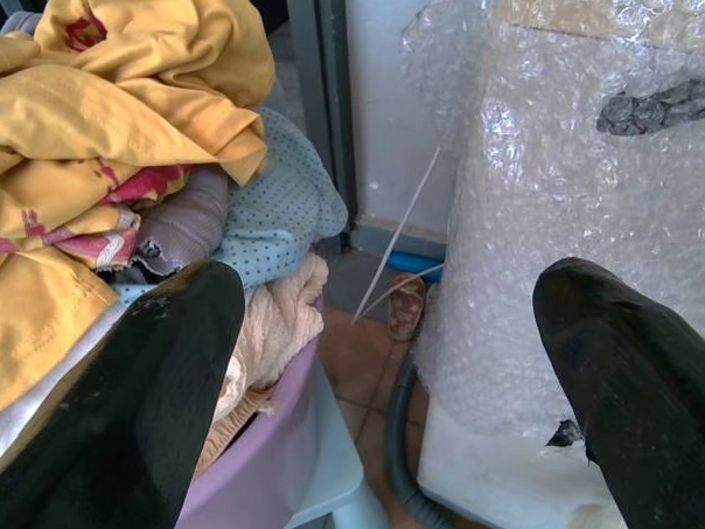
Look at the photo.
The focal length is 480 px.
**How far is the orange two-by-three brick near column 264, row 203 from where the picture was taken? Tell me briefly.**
I'd need a view that shows the orange two-by-three brick, and this one doesn't.

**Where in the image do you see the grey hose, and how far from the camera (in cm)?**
column 393, row 450, 84.4cm

